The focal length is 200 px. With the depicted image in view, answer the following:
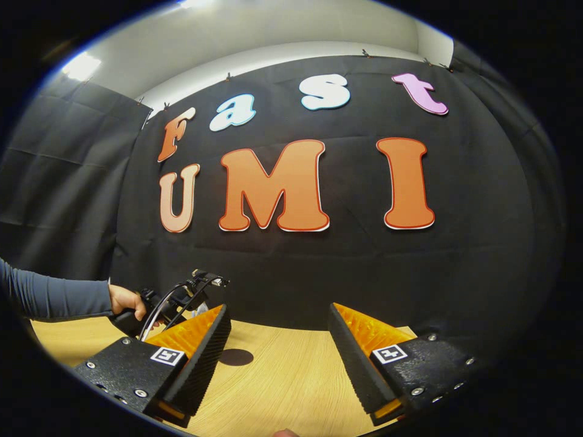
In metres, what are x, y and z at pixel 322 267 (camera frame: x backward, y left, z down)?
(-0.511, -0.087, 0.150)

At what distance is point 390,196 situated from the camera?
17.94 inches

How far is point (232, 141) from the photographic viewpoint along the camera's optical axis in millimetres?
645

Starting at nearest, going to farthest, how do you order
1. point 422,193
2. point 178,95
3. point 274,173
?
point 422,193
point 274,173
point 178,95

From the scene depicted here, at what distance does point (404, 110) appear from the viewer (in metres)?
0.450

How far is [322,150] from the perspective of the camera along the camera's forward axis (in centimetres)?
52.3

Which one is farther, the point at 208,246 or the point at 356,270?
the point at 208,246

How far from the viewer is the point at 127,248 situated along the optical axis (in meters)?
0.708

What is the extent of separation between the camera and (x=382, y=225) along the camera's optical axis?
0.461 metres

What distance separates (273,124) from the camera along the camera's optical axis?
596 mm

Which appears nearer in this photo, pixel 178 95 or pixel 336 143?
pixel 336 143

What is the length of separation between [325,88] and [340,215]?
52.1cm

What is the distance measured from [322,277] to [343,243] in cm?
12.1

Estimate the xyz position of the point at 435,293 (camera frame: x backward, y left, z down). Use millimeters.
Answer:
(-407, -420, 237)

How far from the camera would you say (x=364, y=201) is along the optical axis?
47.8 cm

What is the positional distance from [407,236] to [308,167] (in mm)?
345

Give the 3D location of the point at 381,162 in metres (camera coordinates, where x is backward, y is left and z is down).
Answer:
(-0.467, -0.246, -0.172)

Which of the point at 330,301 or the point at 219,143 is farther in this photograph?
the point at 219,143

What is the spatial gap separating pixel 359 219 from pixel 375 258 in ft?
0.405

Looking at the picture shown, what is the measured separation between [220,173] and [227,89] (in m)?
0.555

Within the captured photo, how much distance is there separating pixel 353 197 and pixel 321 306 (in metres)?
0.361

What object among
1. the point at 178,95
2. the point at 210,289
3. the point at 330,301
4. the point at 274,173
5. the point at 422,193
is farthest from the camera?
the point at 178,95

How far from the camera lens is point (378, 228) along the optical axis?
465 millimetres
